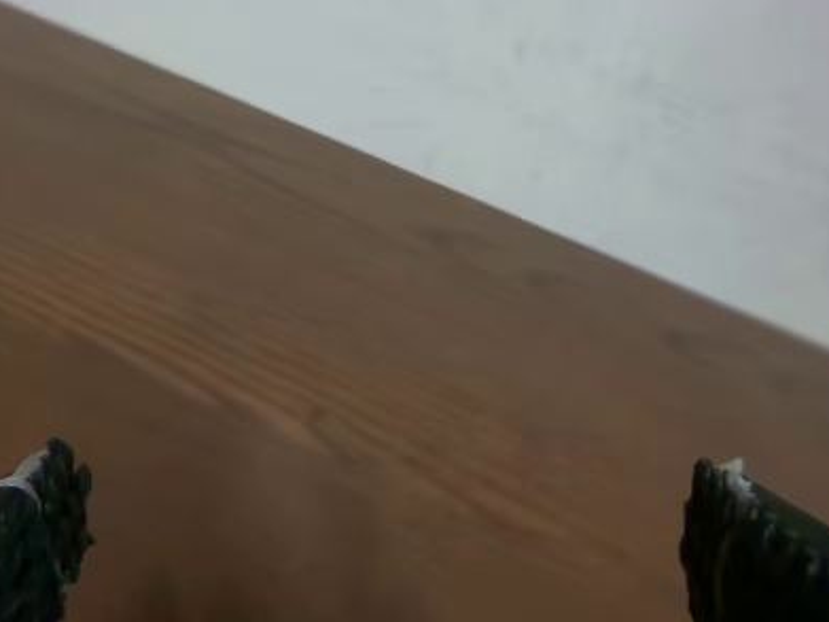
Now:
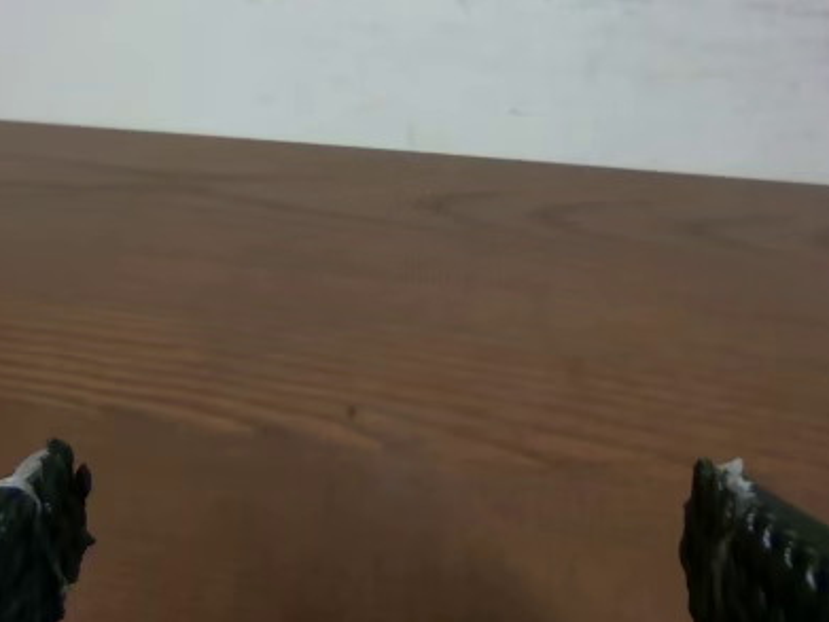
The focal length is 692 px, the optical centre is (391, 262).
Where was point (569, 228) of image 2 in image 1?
[553, 300]
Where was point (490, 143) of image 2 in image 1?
[500, 196]
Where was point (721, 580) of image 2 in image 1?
on the gripper
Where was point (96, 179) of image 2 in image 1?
[114, 106]
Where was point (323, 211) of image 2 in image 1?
[328, 209]
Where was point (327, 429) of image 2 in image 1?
[286, 424]
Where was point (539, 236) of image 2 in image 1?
[525, 299]
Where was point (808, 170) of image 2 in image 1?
[779, 316]
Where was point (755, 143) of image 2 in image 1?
[740, 276]
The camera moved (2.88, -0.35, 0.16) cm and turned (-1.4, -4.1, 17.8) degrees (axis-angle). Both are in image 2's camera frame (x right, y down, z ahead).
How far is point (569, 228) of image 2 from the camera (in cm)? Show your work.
Same point in image 1: (553, 300)
Lens distortion: small
Without the rotation = (553, 300) rotated by (1.4, 4.1, -17.8) degrees = (607, 224)
Shift in x = 607 − 569 = 38 px
Pixels from centre = 607 − 391 = 216 px
Depth = (focal length × move right − pixels from centre × move ahead) ÷ shift = (692 × 2.88 − 216 × 0.16) ÷ 38 = (1992.96 − 34.56) ÷ 38 = 1958.4 ÷ 38 = 51.5 cm
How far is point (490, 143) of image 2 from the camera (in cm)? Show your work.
Same point in image 1: (500, 196)
Lens distortion: small
Without the rotation = (500, 196) rotated by (1.4, 4.1, -17.8) degrees = (522, 140)
Shift in x = 522 − 490 = 32 px
Pixels from centre = 522 − 391 = 131 px
Depth = (focal length × move right − pixels from centre × move ahead) ÷ shift = (692 × 2.88 − 131 × 0.16) ÷ 32 = (1992.96 − 20.96) ÷ 32 = 1972 ÷ 32 = 61.6 cm
